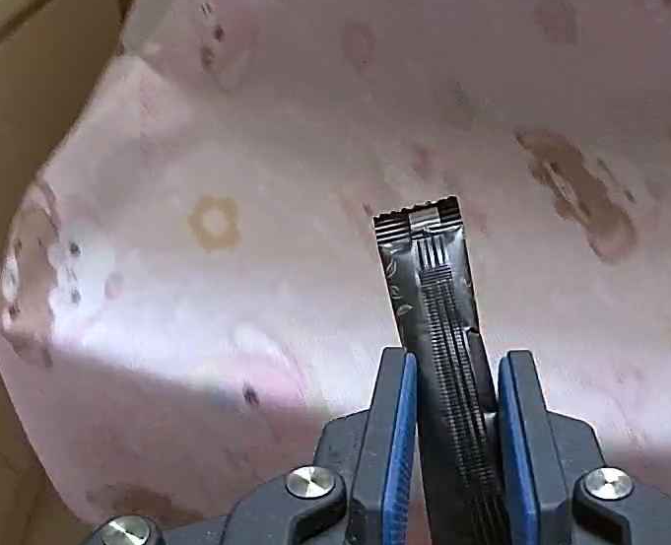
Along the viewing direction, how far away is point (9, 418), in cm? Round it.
Approximately 53 centimeters.
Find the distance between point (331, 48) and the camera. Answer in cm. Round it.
That's 32 centimeters.
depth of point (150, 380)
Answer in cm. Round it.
That's 22 centimeters.
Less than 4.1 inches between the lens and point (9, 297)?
nope
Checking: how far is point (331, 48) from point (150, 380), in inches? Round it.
Roughly 8 inches in a straight line.
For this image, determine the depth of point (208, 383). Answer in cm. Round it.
That's 22 centimeters.
